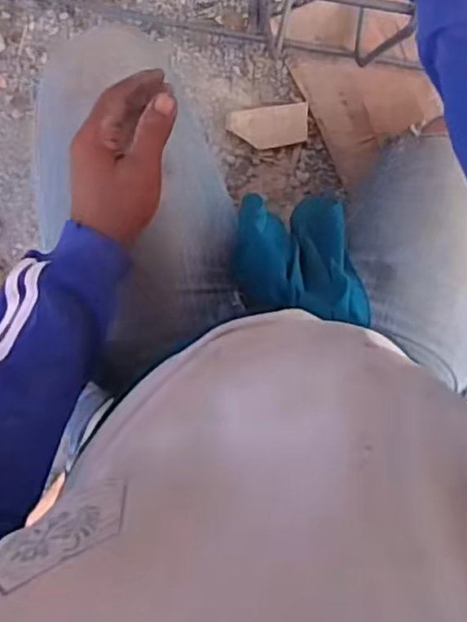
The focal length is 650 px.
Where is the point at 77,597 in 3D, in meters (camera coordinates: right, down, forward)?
(-0.053, 0.092, 0.266)

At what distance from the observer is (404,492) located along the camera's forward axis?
0.28m

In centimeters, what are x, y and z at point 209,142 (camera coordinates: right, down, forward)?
(-3.3, -23.2, 85.1)

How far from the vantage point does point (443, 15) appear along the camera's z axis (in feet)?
1.11

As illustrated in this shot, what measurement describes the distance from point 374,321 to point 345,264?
5.9cm

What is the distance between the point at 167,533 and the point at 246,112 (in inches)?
25.23

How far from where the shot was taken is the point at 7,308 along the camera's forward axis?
0.47 meters

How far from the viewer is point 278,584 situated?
10.02 inches

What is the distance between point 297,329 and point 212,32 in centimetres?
51.0

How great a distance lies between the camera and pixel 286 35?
0.79m

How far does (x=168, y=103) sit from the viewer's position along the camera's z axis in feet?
1.48

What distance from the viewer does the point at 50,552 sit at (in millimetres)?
290

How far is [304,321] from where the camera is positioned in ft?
1.61

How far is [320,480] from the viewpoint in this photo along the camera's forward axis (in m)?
0.30

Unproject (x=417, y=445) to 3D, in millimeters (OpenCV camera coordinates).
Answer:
(82, 54, 311)
